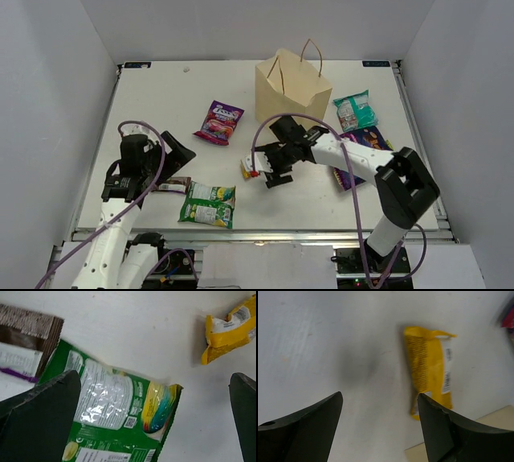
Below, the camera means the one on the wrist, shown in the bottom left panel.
### Range to the small brown bars at 0,334 in cm? Round it. Answer in JSON.
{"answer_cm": 21}

### I need to line up with the small brown bars at 0,334. How far sideways in cm? Round it. Answer in JSON. Positive means right.
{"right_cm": -12}

